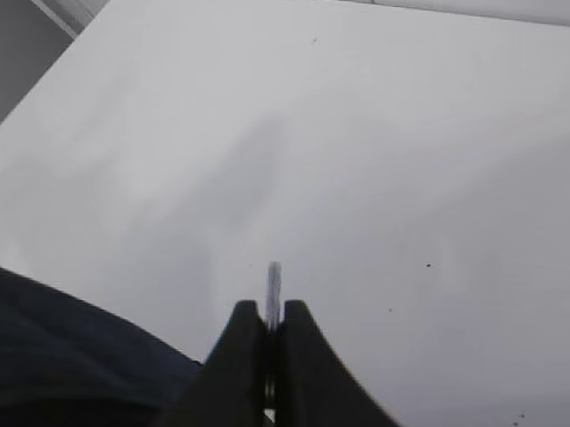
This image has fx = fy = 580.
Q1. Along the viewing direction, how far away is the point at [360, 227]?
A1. 0.281 m

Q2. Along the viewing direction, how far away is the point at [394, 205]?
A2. 0.274 m

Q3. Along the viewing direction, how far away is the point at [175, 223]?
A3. 0.385 m

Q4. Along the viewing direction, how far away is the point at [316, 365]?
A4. 0.091 m

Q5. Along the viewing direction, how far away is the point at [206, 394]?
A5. 0.082 m

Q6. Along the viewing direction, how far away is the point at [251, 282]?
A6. 0.308 m

